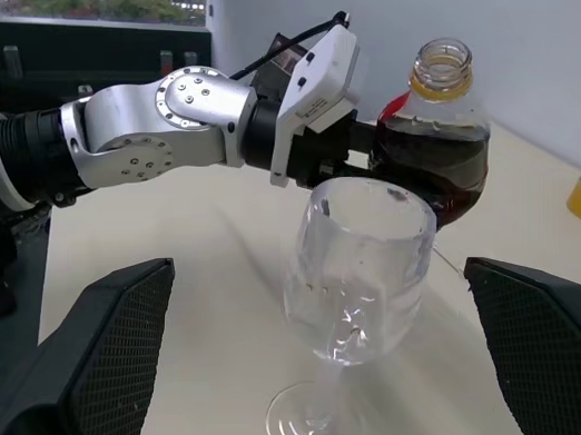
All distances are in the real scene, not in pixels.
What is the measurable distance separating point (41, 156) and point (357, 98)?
0.209 metres

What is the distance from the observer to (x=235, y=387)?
12.26 inches

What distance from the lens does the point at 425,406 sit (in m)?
0.318

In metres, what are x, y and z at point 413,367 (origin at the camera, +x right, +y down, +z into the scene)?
(0.097, 0.120, 0.346)

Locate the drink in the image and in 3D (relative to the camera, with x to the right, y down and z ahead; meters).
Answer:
[431, 164], at (0.081, -0.031, 0.258)

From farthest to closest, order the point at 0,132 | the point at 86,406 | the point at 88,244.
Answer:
the point at 88,244
the point at 0,132
the point at 86,406

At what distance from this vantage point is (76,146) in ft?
0.941

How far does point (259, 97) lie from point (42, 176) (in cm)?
16.0

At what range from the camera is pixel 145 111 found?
288 mm

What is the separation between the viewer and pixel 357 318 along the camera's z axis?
203mm

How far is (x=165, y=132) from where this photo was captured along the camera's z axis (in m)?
0.285

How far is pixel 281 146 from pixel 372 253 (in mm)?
119

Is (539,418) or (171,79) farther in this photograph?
(171,79)

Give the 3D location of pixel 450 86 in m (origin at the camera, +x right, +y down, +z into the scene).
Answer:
(0.084, -0.069, 0.236)

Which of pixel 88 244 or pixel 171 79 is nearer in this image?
pixel 171 79

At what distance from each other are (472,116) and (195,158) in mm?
181

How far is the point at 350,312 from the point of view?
20.1 centimetres

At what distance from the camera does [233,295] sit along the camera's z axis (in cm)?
39.1
